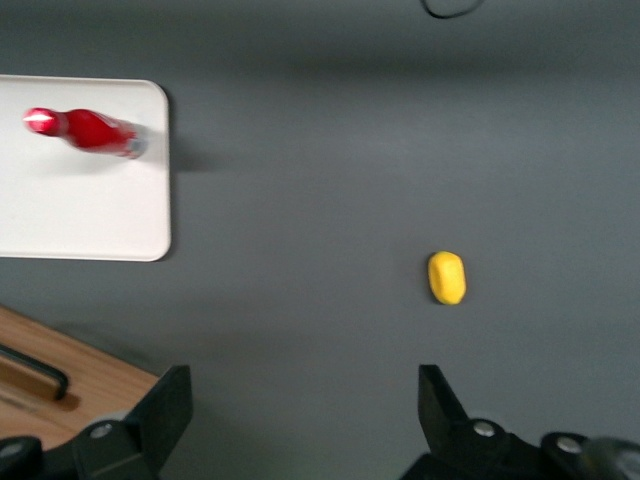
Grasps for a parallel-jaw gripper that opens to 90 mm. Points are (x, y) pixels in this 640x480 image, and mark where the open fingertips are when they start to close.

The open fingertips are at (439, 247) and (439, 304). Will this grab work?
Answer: Yes

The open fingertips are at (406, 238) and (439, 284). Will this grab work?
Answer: No

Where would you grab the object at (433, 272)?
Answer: [[423, 279], [465, 272]]

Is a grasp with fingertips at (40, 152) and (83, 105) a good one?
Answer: Yes

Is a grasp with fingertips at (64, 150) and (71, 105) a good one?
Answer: Yes

